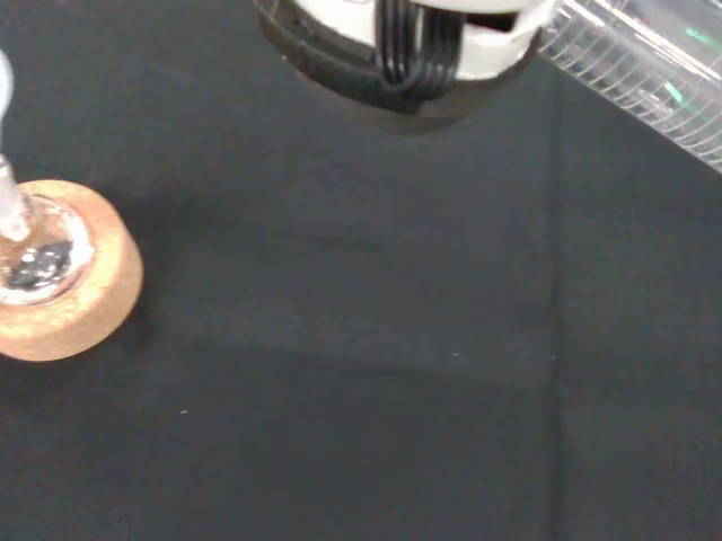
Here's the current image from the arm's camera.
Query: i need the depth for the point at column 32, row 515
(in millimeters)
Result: Looks like 287 mm.
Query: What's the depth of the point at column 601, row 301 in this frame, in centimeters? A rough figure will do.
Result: The camera is 34 cm from the point at column 601, row 301.
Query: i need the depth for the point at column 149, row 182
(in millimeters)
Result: Close to 360 mm.
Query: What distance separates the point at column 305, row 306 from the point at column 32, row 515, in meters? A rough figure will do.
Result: 0.14 m
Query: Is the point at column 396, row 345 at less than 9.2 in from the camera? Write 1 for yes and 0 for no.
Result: 0
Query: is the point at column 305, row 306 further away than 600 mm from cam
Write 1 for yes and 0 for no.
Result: 0
